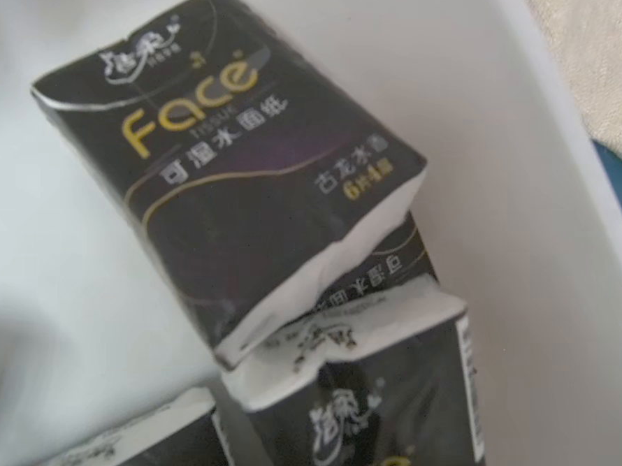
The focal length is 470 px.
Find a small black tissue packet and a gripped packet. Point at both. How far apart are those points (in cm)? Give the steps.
Small black tissue packet: pixel (263, 184), depth ≈ 7.7 cm
Gripped packet: pixel (356, 390), depth ≈ 7.9 cm
Offset across the image ≈ 3.6 cm
Depth offset = 7.9 - 7.7 = 0.2 cm
Distance = sqrt(offset across the image^2 + depth offset^2) = sqrt(3.6^2 + 0.2^2) = 3.6 cm
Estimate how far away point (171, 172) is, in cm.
7.8
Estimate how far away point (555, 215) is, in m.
0.083
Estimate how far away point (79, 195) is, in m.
0.106
